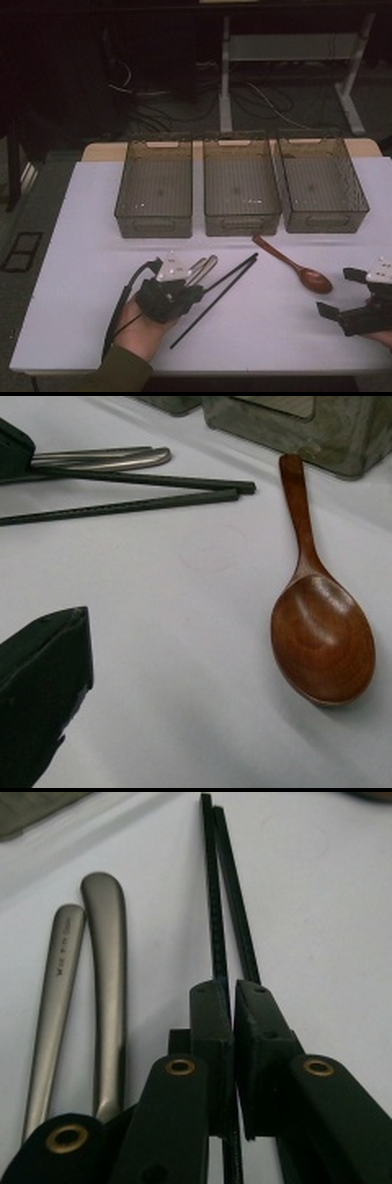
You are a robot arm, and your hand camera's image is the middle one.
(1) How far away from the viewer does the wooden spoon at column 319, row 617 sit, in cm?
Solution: Estimated at 14.3 centimetres.
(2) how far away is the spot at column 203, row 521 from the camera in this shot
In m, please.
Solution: I'd estimate 0.220 metres.
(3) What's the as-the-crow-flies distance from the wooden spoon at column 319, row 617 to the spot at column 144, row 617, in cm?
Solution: 8.5 centimetres
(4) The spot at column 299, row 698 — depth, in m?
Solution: The camera is 0.137 metres from the spot at column 299, row 698.
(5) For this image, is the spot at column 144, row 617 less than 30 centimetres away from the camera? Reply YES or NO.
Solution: YES
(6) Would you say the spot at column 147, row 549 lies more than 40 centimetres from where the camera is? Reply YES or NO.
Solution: NO
